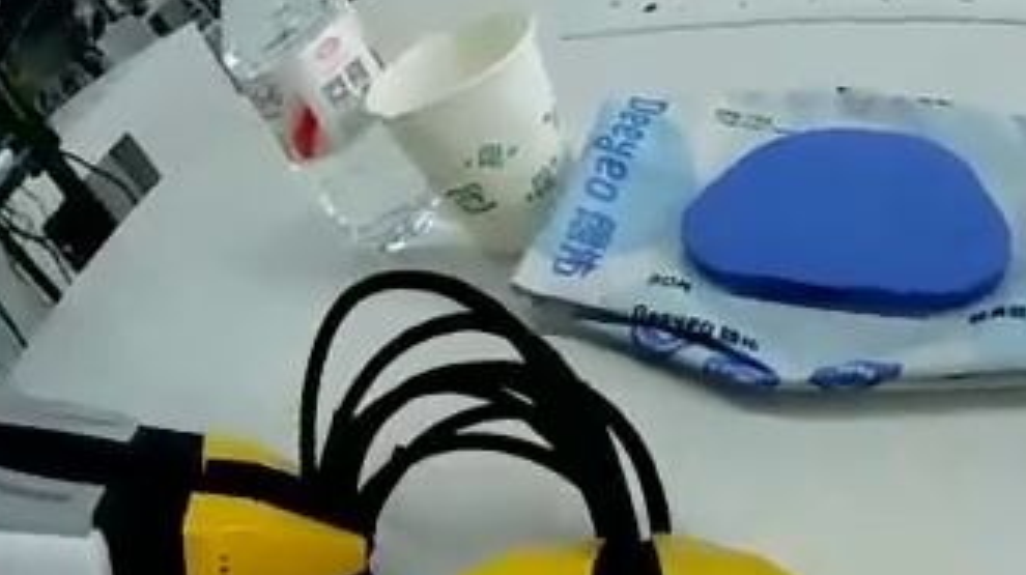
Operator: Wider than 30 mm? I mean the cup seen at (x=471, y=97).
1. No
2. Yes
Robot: 2.
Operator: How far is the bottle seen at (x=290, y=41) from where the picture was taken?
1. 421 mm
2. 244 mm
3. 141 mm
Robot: 2.
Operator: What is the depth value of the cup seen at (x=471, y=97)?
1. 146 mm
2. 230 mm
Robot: 2.
